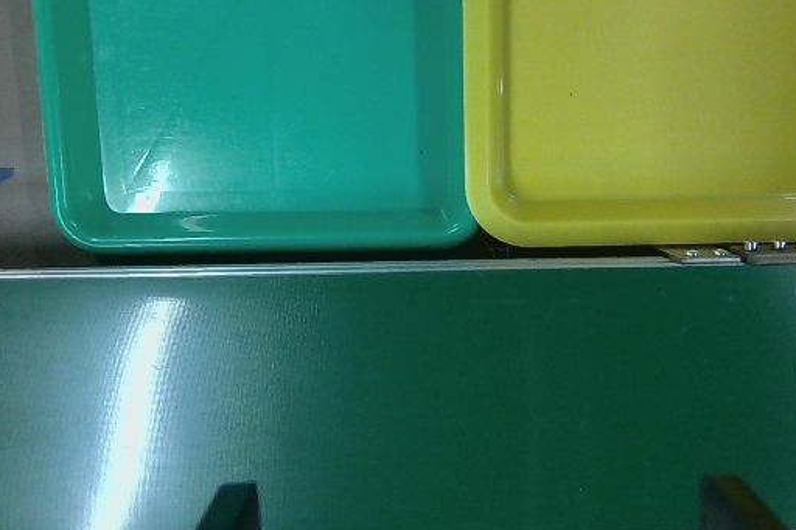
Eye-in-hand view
If the camera rolled a half turn around its lens axis, which side of the image would the green tray at (247, 24) be on, right or left? -> right
Suppose you stand behind the camera facing the same way. Which shoulder, right or left, is the green tray at (247, 24) closer to? -> left
